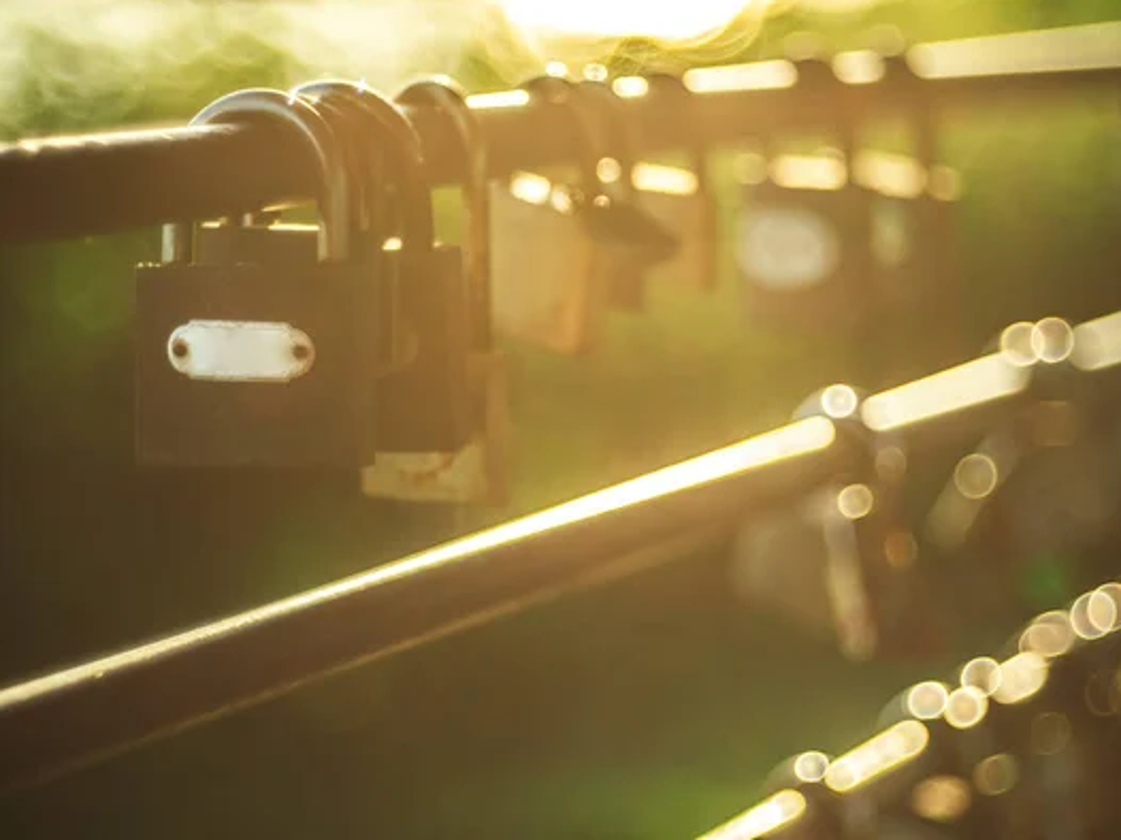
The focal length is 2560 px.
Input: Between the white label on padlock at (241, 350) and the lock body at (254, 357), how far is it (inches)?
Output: 0.1 inches.
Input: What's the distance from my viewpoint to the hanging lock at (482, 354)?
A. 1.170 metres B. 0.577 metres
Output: B.
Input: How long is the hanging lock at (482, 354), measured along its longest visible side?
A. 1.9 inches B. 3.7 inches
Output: B.
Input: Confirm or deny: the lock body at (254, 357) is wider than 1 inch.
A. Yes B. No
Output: A.
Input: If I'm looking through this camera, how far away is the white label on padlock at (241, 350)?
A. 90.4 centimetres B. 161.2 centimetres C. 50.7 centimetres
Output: C.
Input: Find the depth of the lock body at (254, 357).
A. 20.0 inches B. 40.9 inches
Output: A.
